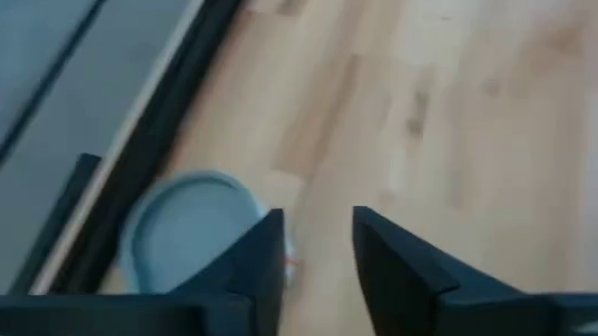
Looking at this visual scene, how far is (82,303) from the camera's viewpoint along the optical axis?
0.113ft

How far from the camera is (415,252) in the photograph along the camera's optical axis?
0.076 meters

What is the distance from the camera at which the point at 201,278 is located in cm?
6.4

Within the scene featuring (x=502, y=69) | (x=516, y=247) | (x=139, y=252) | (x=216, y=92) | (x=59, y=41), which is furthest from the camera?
(x=59, y=41)

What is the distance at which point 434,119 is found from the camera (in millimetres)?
202

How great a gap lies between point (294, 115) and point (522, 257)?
13.9 cm

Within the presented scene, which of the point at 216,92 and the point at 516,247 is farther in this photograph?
the point at 216,92

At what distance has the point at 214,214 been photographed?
0.156m

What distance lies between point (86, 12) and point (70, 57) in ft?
0.740

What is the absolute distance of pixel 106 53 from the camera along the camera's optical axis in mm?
1343

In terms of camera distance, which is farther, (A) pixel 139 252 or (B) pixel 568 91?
(B) pixel 568 91

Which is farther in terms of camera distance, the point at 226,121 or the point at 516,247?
the point at 226,121

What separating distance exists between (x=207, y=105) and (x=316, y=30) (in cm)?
8.8

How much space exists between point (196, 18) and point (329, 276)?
7.44 inches

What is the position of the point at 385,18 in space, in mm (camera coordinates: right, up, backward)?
(55, 96, -231)

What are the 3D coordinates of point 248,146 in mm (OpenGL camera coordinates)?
(-31, 13, -220)

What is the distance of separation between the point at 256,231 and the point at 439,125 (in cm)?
14.8

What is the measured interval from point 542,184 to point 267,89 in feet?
0.521

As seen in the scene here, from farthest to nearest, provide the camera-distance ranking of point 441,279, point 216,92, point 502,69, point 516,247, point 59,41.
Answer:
point 59,41 → point 216,92 → point 502,69 → point 516,247 → point 441,279

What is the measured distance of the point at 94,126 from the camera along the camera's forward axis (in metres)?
1.237

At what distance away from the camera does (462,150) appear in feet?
0.633

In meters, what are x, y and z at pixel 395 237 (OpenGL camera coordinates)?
(0.022, -0.016, -0.084)

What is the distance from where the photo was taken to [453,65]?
0.210 meters
